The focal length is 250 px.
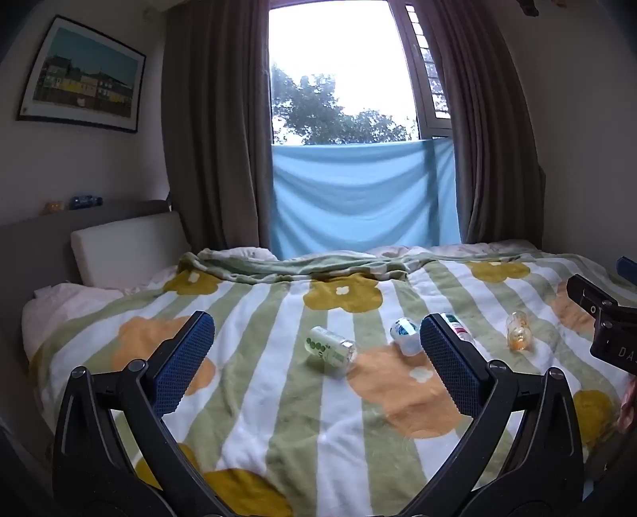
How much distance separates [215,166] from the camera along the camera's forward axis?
1095mm

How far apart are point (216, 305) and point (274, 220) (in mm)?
658

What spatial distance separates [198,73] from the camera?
1035mm

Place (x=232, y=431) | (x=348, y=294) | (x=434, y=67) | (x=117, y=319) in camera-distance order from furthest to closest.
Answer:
(x=434, y=67), (x=348, y=294), (x=117, y=319), (x=232, y=431)

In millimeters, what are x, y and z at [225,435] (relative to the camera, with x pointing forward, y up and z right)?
(269, -282, -138)

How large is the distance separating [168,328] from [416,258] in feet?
2.726

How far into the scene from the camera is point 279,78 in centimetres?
119.5

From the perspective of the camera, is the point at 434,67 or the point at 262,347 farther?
the point at 434,67

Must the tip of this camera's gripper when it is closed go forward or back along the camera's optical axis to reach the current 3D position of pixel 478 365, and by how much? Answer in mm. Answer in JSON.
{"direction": "back", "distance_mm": 65}

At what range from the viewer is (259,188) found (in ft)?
3.733

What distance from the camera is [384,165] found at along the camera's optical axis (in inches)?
47.00

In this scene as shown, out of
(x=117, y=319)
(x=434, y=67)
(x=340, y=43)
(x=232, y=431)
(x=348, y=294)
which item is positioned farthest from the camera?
(x=340, y=43)

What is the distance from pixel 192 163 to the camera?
1101 millimetres

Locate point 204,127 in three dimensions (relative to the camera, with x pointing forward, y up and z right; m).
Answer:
(1.063, 0.621, -0.589)

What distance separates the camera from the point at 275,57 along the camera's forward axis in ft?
3.840

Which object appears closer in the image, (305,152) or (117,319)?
(117,319)

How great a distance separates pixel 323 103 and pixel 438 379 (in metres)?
1.356

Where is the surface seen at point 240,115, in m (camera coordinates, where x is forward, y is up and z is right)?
(1.045, 0.651, -0.381)

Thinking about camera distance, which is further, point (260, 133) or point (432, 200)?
point (432, 200)

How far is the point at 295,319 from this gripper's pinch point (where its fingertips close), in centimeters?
52.3

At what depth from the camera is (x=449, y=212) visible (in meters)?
1.163

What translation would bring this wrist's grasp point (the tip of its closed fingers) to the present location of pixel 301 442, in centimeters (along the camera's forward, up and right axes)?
(13.3, -23.8, -2.3)

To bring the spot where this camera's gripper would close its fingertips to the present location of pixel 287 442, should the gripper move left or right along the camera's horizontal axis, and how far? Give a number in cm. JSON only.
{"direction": "left", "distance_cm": 4.3}

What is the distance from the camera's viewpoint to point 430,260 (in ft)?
2.730

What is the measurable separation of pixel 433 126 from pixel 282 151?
2.739 ft

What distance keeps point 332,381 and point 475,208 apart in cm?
102.9

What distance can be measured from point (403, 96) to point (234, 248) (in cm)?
123.9
